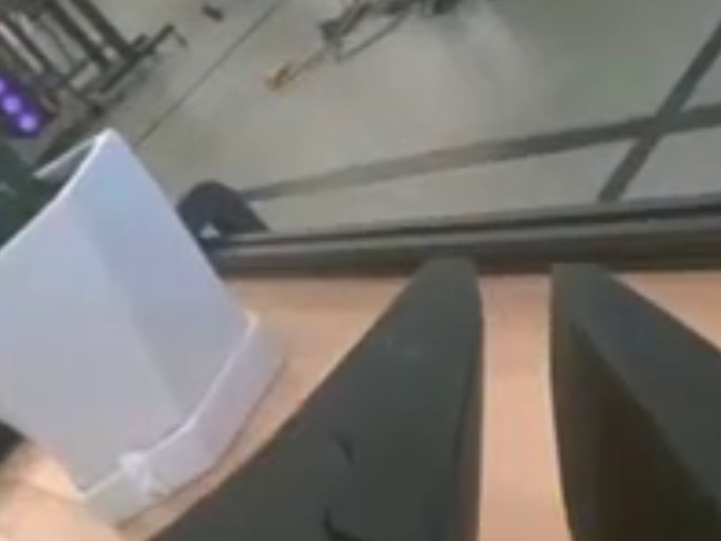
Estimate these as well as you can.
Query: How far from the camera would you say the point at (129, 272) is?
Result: 56 centimeters
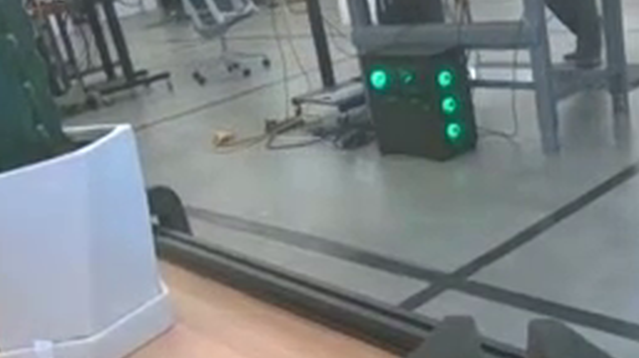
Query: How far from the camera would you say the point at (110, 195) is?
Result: 55 centimeters
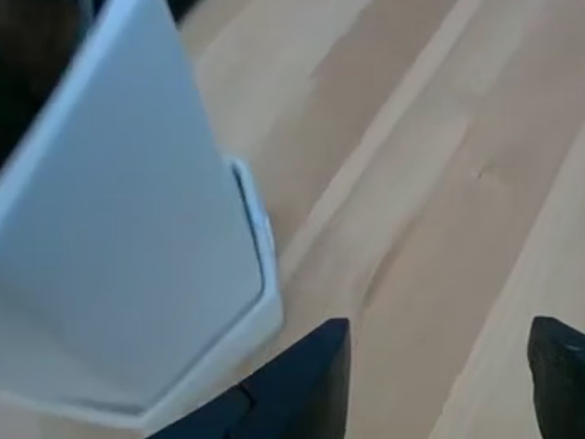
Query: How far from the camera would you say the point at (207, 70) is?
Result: 32 centimeters
